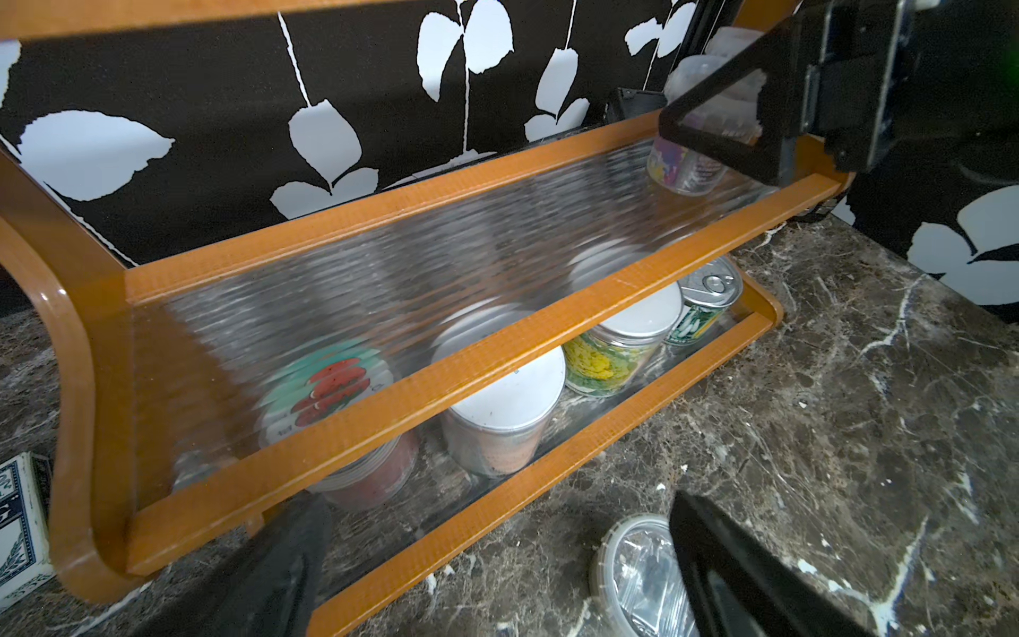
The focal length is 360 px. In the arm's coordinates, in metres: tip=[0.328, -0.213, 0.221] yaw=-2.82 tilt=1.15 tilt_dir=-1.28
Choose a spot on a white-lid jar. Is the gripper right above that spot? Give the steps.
White-lid jar: at (493, 425)
Going straight down, the gripper lands at: (483, 576)
Error right in the image ≈ 0.001 m
Error up in the image ≈ 0.058 m
Image right, in the arm's axes = (cos(yaw), sin(yaw)) = (cos(-2.82), sin(-2.82)) = (-0.949, -0.316)
Image up, in the arm's axes = (-sin(yaw), cos(yaw)) = (0.316, -0.949)
Move = error right × image right + error up × image up = 0.001 × (-0.949, -0.316) + 0.058 × (0.316, -0.949) = (0.017, -0.055) m
Goal = tip + move = (0.328, -0.213) + (0.017, -0.055) = (0.345, -0.268) m
Distance to move = √(0.017² + (-0.055)²) = 0.058 m
Lined up (within 0.02 m)? 0.058 ≥ 0.02, so no
